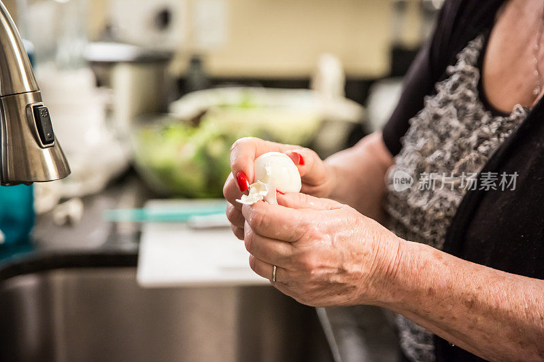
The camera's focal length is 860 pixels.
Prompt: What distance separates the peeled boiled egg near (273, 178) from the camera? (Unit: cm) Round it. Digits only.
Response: 71

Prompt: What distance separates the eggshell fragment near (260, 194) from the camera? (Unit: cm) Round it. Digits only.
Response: 70

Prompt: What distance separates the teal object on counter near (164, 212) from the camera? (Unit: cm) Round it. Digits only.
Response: 119

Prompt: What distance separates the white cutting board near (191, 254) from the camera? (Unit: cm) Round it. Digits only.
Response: 110

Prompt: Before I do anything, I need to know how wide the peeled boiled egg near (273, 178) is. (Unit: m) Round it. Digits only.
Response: 0.04

